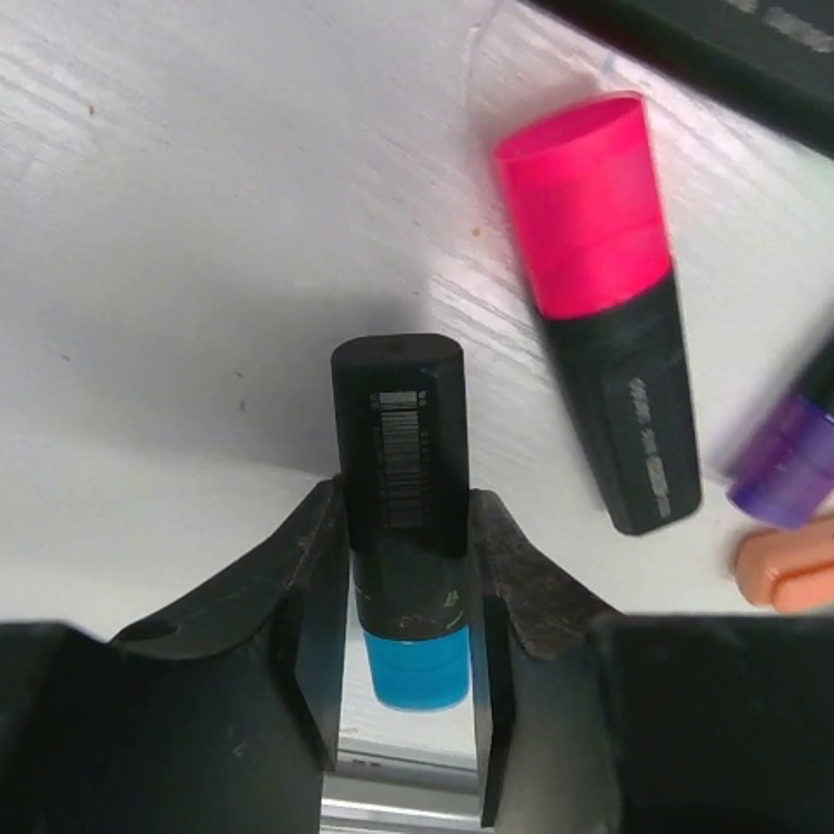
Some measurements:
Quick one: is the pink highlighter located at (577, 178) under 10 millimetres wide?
no
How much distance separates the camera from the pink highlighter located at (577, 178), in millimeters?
110 millimetres
